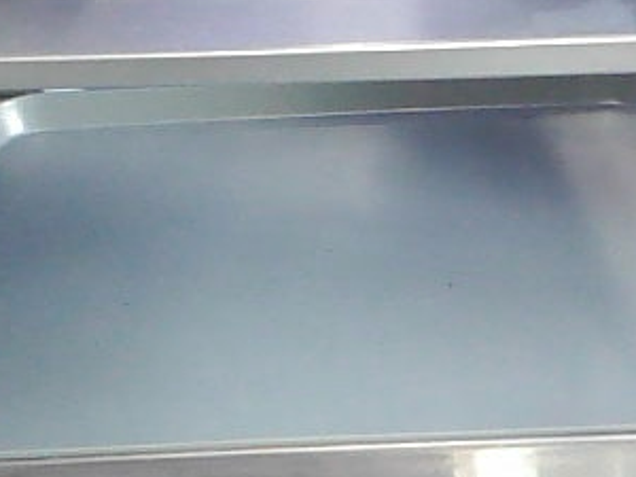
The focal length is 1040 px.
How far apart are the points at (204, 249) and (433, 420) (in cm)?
13.1
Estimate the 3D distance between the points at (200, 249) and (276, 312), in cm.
5.5
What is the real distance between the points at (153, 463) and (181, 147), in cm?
22.3
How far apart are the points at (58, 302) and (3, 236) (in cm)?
5.9
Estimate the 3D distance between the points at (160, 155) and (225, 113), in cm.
4.7
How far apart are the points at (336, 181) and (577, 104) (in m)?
0.14
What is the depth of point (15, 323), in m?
0.39
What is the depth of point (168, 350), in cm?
37.4
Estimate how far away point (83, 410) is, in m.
0.35
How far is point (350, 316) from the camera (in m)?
0.39
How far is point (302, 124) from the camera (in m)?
0.52
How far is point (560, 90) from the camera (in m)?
0.53
